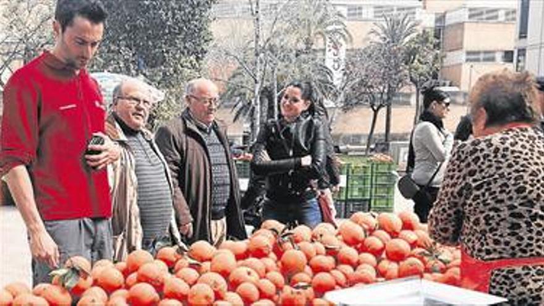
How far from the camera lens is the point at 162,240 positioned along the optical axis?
2432mm

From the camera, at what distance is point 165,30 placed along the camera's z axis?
2259cm

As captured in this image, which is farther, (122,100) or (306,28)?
(306,28)

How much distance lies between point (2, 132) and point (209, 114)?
1.35 metres

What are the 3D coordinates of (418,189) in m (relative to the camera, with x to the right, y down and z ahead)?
(1.02, 0.26, 4.62)

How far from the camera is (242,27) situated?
99.6ft

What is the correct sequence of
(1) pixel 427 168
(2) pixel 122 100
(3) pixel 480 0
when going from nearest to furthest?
1. (2) pixel 122 100
2. (1) pixel 427 168
3. (3) pixel 480 0

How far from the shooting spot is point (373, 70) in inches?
1438

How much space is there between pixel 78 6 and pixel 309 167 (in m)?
1.90

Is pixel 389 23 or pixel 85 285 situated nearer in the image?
pixel 85 285

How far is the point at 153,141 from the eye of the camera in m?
3.14

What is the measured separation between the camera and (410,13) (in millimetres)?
43125

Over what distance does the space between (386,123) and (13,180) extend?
3799 cm

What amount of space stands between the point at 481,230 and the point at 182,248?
887mm

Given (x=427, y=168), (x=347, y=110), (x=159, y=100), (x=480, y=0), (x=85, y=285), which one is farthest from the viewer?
(x=480, y=0)

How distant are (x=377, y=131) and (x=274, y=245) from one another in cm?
4048

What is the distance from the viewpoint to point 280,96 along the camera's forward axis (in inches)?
171

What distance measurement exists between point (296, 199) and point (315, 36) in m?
31.9

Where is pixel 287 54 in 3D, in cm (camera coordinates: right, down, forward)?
(74, -462, 3100)

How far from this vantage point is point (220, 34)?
30.7m

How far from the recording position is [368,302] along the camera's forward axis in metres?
1.31

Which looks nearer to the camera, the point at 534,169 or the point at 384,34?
the point at 534,169

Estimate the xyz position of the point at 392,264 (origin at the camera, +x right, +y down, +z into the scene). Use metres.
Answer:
(0.38, 0.35, 2.07)
